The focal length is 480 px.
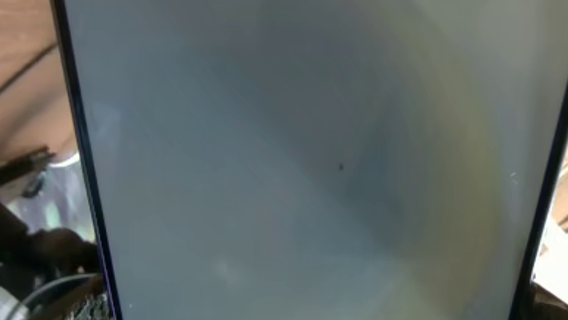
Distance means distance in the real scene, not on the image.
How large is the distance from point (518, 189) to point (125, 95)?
64mm

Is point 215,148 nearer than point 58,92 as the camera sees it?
Yes

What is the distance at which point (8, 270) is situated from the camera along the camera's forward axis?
55.1 cm

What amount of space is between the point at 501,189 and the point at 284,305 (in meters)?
0.044

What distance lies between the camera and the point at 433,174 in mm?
76

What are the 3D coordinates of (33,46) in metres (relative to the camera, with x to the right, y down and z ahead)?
(-0.236, -0.107, 0.463)

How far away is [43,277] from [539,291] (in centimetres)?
57.5

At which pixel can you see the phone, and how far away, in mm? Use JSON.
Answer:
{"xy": [336, 131], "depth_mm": 74}

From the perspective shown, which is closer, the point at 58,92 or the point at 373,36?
the point at 373,36

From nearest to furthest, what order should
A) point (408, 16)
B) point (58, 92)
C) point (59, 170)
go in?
point (408, 16), point (58, 92), point (59, 170)

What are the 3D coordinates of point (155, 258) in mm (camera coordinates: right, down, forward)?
(-22, 17, 86)

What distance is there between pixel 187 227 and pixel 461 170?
1.83 inches

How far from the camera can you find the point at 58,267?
0.558 metres

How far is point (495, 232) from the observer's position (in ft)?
0.261

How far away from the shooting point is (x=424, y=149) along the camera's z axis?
0.075 metres

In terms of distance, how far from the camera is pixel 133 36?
0.070 meters

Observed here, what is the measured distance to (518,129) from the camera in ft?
0.235

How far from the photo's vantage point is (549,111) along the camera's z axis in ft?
0.229
